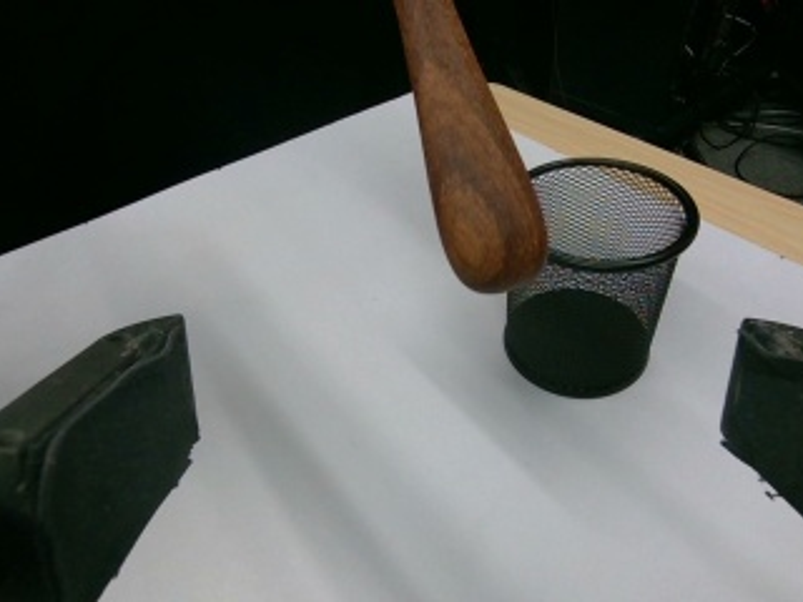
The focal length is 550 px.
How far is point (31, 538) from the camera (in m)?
0.06
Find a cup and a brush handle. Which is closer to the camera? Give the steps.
Cup: pixel (621, 216), depth ≈ 29.7 cm
Brush handle: pixel (488, 214), depth ≈ 14.6 cm
Comparison: 14.6 < 29.7
Closer to the camera: brush handle
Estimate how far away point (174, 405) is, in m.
0.08
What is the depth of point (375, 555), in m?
0.25
